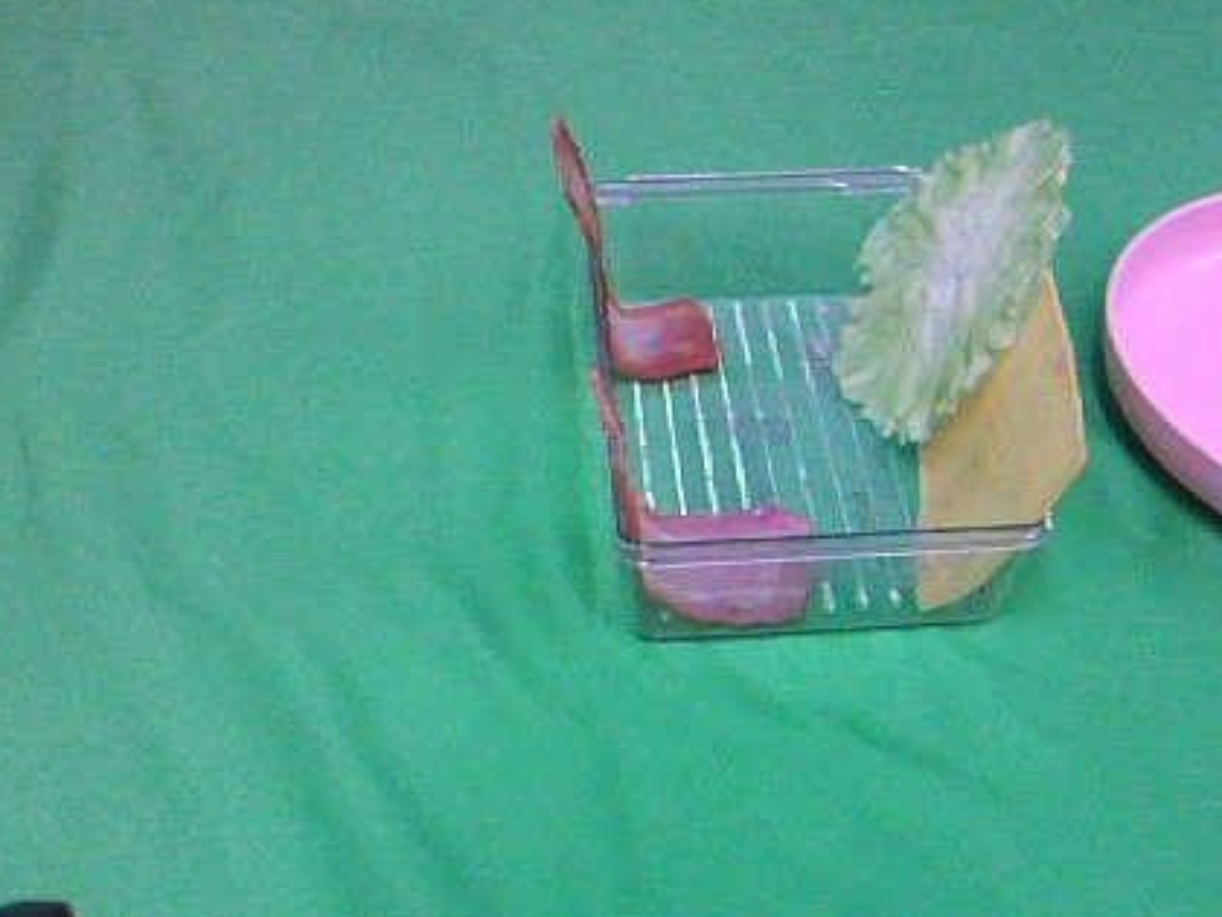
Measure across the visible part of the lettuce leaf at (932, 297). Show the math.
Actual size ≈ 11.6 cm
Endpoints: (849, 400), (1066, 134)
Apparent size = √((1066 − 849)² + (400 − 134)²) = 343 px
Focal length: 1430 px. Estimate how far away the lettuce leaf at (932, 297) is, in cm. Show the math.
Distance from the camera = focal length × actual size ÷ apparent size = 1430 × 11.6 ÷ 343 = 48.4 cm
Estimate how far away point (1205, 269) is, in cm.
57.8
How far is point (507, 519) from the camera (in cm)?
49.0
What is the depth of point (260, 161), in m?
0.619
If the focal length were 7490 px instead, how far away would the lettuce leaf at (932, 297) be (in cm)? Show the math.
Distance from the camera = focal length × actual size ÷ apparent size = 7490 × 11.6 ÷ 343 = 253.3 cm
